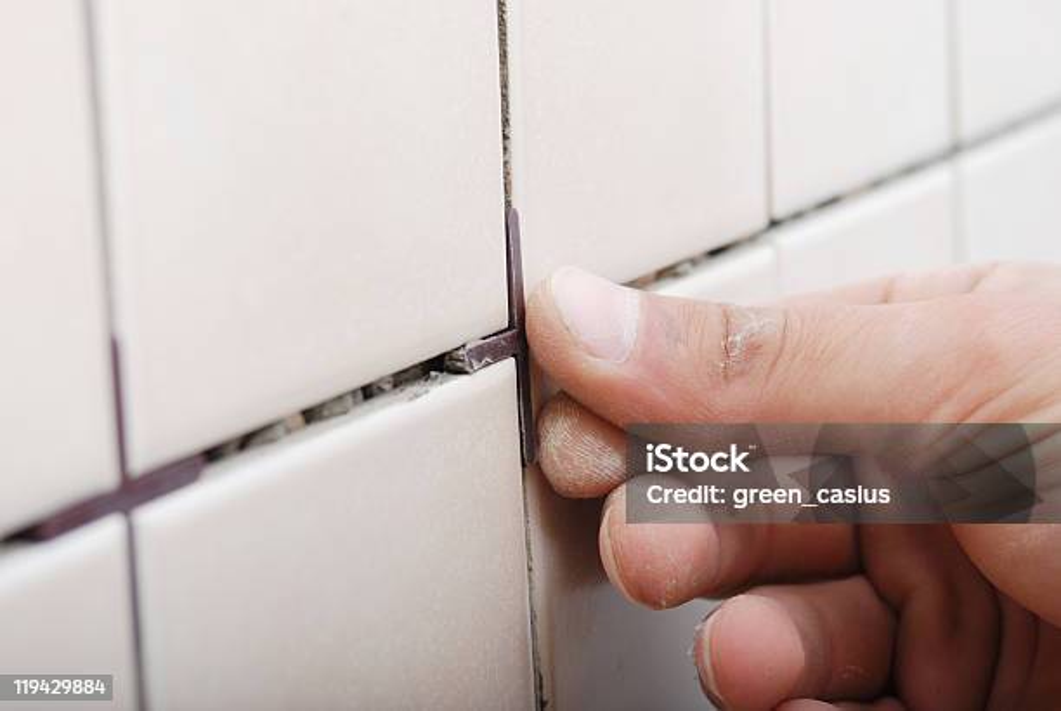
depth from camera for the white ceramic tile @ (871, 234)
0.582 m
